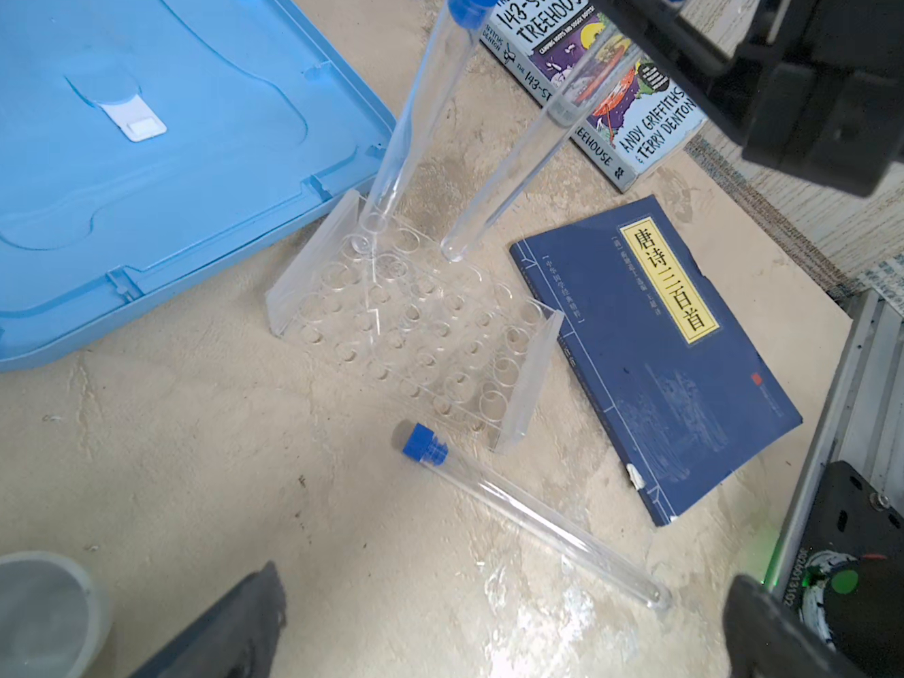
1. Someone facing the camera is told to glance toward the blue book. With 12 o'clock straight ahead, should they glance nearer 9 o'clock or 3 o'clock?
9 o'clock
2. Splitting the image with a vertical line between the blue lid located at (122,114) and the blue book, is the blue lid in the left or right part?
left
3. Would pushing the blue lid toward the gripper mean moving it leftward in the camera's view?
no
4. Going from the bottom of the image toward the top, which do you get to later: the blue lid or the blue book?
the blue lid
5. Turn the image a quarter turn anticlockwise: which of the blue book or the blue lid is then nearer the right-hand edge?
the blue book
